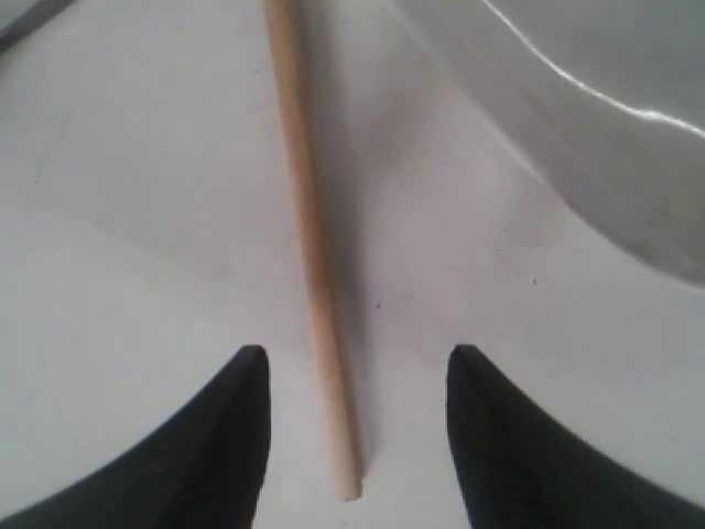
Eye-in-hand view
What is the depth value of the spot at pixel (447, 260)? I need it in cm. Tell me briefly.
Along the camera's viewing axis, the spot at pixel (447, 260) is 14.1 cm out.
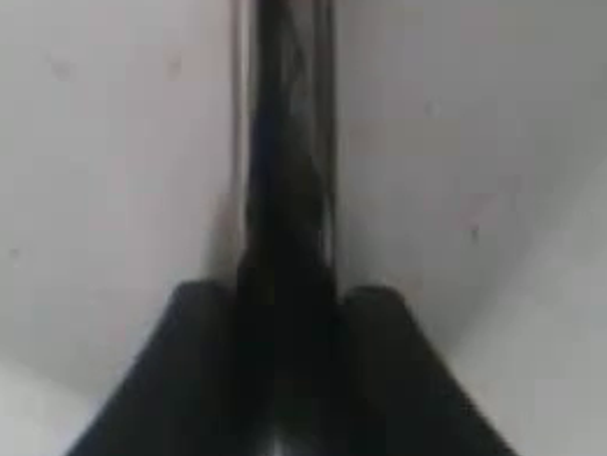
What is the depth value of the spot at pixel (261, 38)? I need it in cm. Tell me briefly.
Along the camera's viewing axis, the spot at pixel (261, 38) is 11.1 cm out.
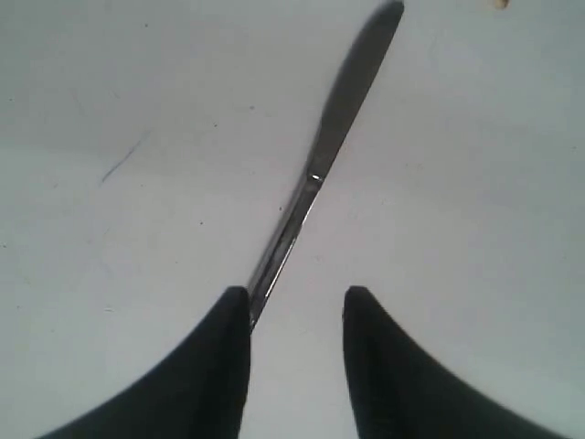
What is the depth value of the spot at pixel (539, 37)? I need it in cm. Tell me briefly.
Along the camera's viewing axis, the spot at pixel (539, 37) is 25.5 cm out.
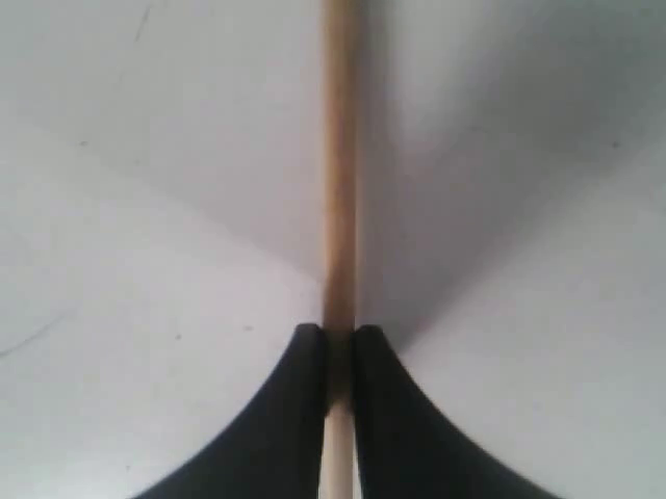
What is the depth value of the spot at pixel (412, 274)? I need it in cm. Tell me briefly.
Along the camera's viewing axis, the spot at pixel (412, 274) is 12.3 cm out.
